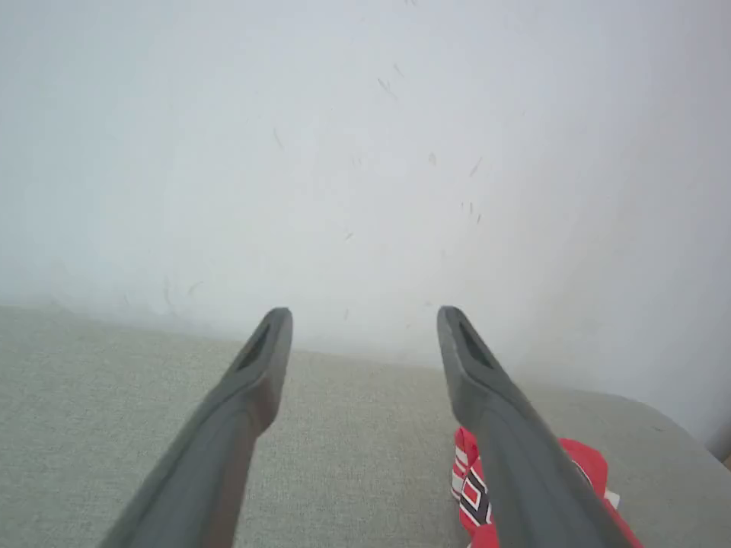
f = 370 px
Judging by eye, the spot at pixel column 12, row 46 is thirty-nine centimetres from the camera.
Straight-line distance, the spot at pixel column 12, row 28 to the spot at pixel column 12, row 46: two centimetres.
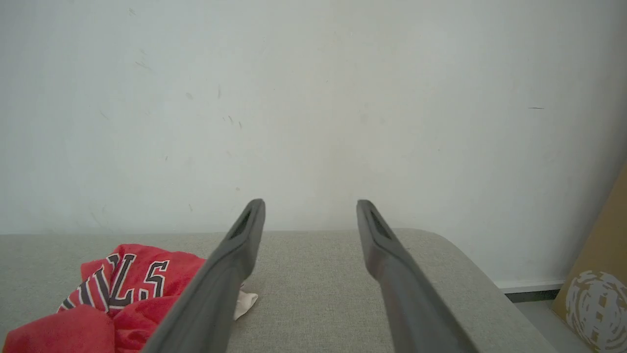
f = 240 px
Judging by eye, the spot at pixel column 229, row 143 is fifty-three centimetres from the camera.
Straight-line distance, the spot at pixel column 97, row 287 to the spot at pixel column 225, row 266: twenty-six centimetres.
